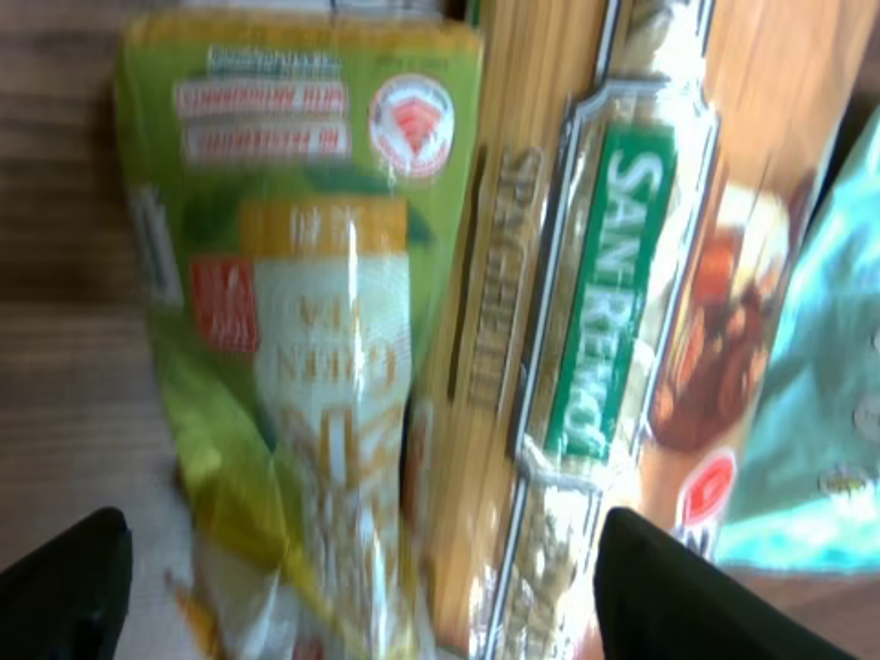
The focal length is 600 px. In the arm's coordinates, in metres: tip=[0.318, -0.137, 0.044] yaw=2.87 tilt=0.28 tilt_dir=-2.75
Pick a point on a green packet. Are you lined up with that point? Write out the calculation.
Green packet: pixel (297, 118)
Going straight down, the gripper lands at: (346, 536)
Offset right in the picture ≈ -0.007 m
Offset up in the picture ≈ 0.065 m
Picture right, in the arm's axes = (cos(yaw), sin(yaw)) = (cos(2.87), sin(2.87)) = (-0.963, 0.268)
Picture up, in the arm's axes = (-sin(yaw), cos(yaw)) = (-0.268, -0.963)
Move = offset right * picture right + offset up * picture up = -0.007 * (-0.963, 0.268) + 0.065 * (-0.268, -0.963) = (-0.011, -0.064) m
Goal = tip + move = (0.318, -0.137) + (-0.011, -0.064) = (0.307, -0.201) m
Length of the move = sqrt((-0.011)^2 + (-0.064)^2) = 0.065 m
Lined up (within 0.02 m)? 0.065 >= 0.02, so no
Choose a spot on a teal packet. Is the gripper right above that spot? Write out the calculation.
Teal packet: pixel (835, 505)
Going straight down, the gripper lands at: (346, 536)
Offset right in the picture ≈ 0.129 m
Offset up in the picture ≈ -0.022 m, after correcting for the viewing angle (in raw pixels, the point is above the landing spot)
Picture right, in the arm's axes = (cos(yaw), sin(yaw)) = (cos(2.87), sin(2.87)) = (-0.963, 0.268)
Picture up, in the arm's axes = (-sin(yaw), cos(yaw)) = (-0.268, -0.963)
Move = offset right * picture right + offset up * picture up = 0.129 * (-0.963, 0.268) + (-0.022) * (-0.268, -0.963) = (-0.118, 0.056) m
Goal = tip + move = (0.318, -0.137) + (-0.118, 0.056) = (0.200, -0.081) m
Length of the move = sqrt((-0.118)^2 + 0.056^2) = 0.131 m
Lined up (within 0.02 m)? 0.131 >= 0.02, so no
